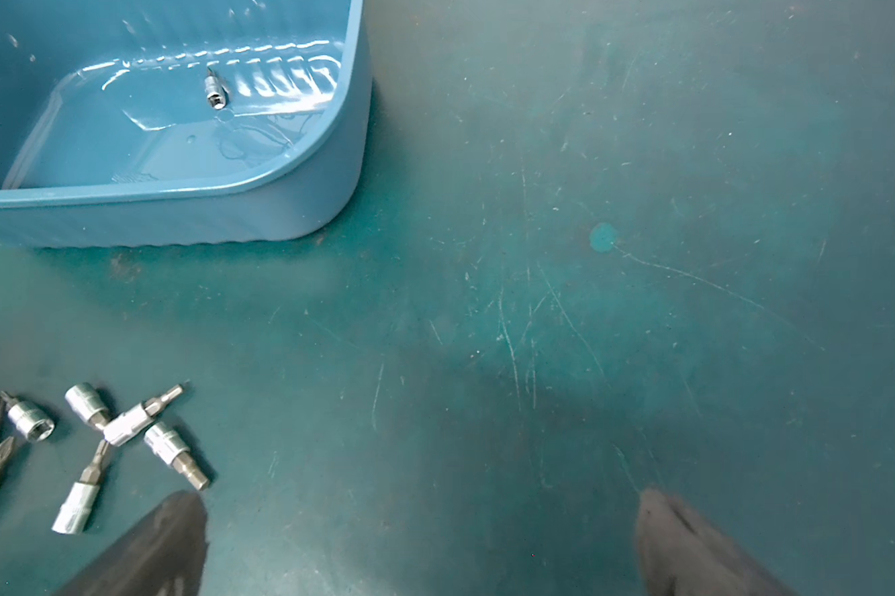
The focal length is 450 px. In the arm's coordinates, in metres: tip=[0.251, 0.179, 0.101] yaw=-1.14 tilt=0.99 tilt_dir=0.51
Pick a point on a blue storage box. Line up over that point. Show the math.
Blue storage box: pixel (43, 129)
Going straight down, the gripper lands at: (451, 536)
Error right in the picture ≈ -0.262 m
Error up in the picture ≈ 0.220 m
Picture right, in the arm's axes = (cos(yaw), sin(yaw)) = (cos(-1.14), sin(-1.14)) = (0.418, -0.909)
Picture up, in the arm's axes = (-sin(yaw), cos(yaw)) = (0.909, 0.418)
Move = error right × picture right + error up × picture up = -0.262 × (0.418, -0.909) + 0.220 × (0.909, 0.418) = (0.090, 0.330) m
New position = tip + move = (0.251, 0.179) + (0.090, 0.330) = (0.341, 0.509) m
Distance to move = √(0.090² + 0.330²) = 0.342 m
Already lined up (within 0.02 m)? 0.342 ≥ 0.02, so no
